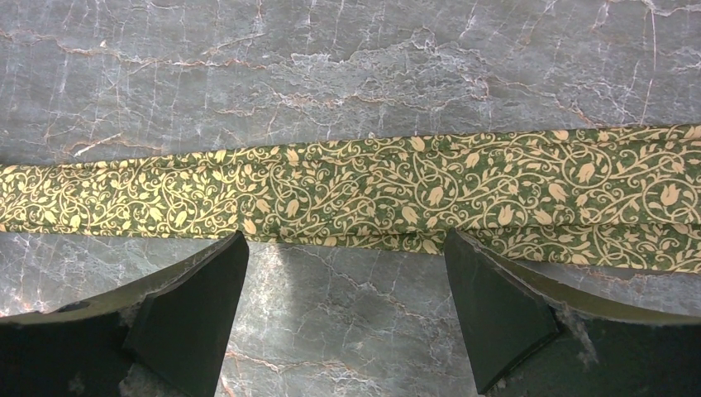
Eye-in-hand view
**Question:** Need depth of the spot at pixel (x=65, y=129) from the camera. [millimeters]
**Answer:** 206 millimeters.

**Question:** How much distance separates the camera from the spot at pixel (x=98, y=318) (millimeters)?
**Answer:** 62 millimeters.

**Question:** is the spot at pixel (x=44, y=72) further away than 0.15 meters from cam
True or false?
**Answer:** True.

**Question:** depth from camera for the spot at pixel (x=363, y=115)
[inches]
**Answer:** 6.7 inches.

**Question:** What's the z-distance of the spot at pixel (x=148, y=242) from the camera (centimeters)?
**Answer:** 18.8 centimeters.

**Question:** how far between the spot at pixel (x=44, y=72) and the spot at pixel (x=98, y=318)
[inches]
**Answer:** 8.9 inches.

